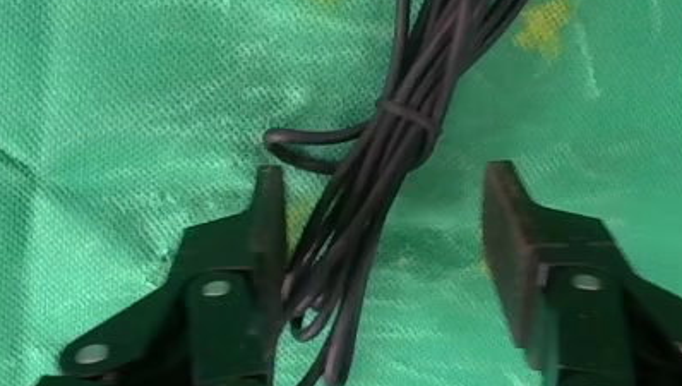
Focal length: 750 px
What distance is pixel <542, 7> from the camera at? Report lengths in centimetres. 17.1 cm
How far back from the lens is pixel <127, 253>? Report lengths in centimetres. 16.9 cm
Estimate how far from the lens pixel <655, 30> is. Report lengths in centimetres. 17.8 cm
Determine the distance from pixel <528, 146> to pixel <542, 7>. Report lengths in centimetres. 3.3 cm
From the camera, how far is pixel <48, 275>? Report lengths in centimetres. 16.7 cm
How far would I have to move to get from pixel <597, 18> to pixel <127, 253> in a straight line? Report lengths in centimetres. 12.1 cm
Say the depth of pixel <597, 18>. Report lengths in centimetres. 17.4 cm
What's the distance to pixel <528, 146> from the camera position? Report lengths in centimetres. 18.1 cm
